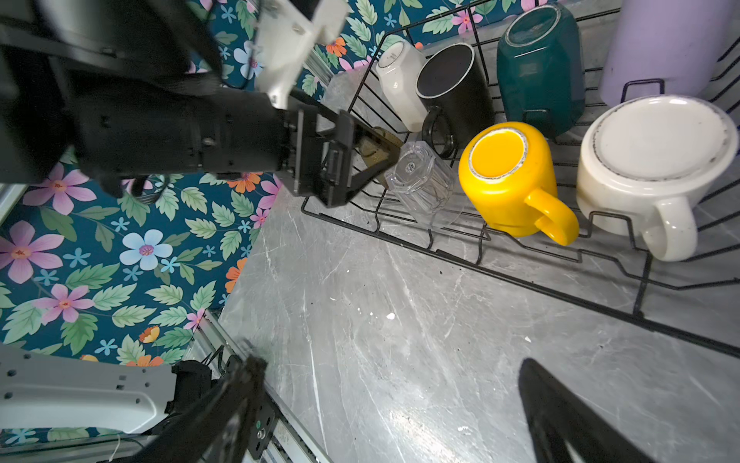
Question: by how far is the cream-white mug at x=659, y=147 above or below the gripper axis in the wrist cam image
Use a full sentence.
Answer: In the gripper frame, the vertical correction needed to align with the cream-white mug at x=659, y=147 is 50 millimeters up.

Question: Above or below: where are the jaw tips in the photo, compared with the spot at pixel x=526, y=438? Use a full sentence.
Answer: In the photo, the jaw tips are above the spot at pixel x=526, y=438.

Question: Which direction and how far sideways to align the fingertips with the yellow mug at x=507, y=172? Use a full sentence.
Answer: Taken left-right from the claw, the yellow mug at x=507, y=172 is located 105 millimeters right.

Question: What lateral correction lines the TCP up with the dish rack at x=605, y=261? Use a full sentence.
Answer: To line the gripper up with the dish rack at x=605, y=261, it needs to move 223 millimeters right.

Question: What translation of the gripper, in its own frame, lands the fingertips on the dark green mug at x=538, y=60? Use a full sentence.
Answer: The hand-frame displacement from the fingertips to the dark green mug at x=538, y=60 is 143 millimeters right, 106 millimeters up and 216 millimeters forward.

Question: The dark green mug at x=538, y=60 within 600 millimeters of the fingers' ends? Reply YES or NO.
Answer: YES

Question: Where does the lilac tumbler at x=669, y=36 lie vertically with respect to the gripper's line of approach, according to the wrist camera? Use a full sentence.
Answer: For the arm to point straight at the lilac tumbler at x=669, y=36, its up/down shift in the gripper's own frame is 121 millimeters up.

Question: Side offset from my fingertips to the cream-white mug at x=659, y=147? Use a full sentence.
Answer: I need to move sideways to line up with the cream-white mug at x=659, y=147, and the move is 195 millimeters right.

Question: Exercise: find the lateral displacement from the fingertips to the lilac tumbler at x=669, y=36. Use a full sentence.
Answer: The side offset from the fingertips to the lilac tumbler at x=669, y=36 works out to 232 millimeters right.

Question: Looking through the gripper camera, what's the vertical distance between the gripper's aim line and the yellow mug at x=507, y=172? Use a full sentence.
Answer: To line the gripper up with the yellow mug at x=507, y=172 in its own frame, it must move 24 millimeters up.

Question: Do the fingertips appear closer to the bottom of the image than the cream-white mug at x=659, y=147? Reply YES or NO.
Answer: YES.

